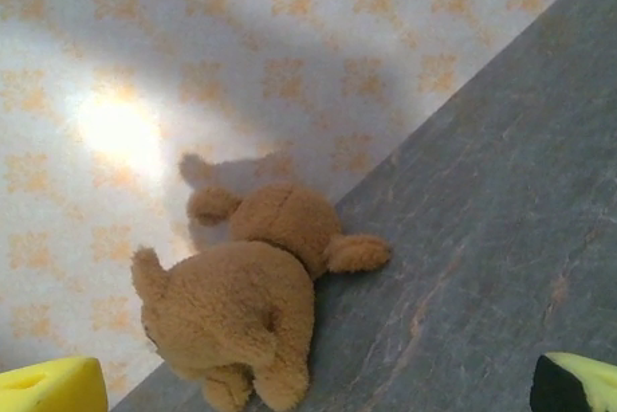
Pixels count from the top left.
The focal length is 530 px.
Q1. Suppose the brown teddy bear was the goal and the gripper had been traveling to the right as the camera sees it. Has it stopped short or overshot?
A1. Overshot.

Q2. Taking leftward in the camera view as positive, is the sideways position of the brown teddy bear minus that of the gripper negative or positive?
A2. Positive.

